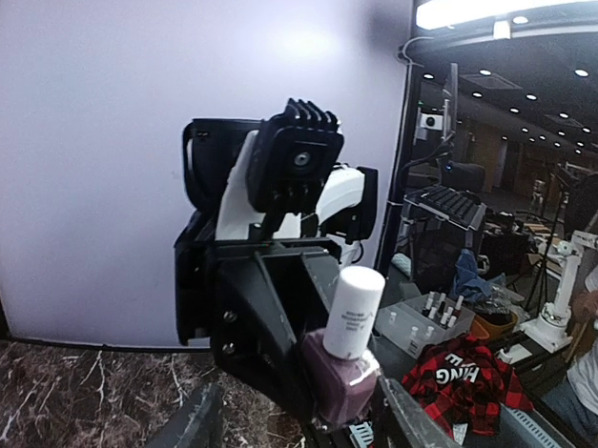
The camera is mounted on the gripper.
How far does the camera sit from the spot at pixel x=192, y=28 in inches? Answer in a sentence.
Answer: Relative to the camera, the spot at pixel x=192, y=28 sits at a depth of 21.6 in.
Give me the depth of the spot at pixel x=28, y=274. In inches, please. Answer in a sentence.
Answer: The spot at pixel x=28, y=274 has a depth from the camera of 23.0 in.
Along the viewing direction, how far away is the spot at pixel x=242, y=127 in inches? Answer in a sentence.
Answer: In camera coordinates, the spot at pixel x=242, y=127 has a depth of 8.7 in.
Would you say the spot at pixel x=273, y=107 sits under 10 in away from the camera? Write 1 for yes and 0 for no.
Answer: 0
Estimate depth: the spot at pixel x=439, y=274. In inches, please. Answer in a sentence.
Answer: The distance between the lens and the spot at pixel x=439, y=274 is 61.0 in.
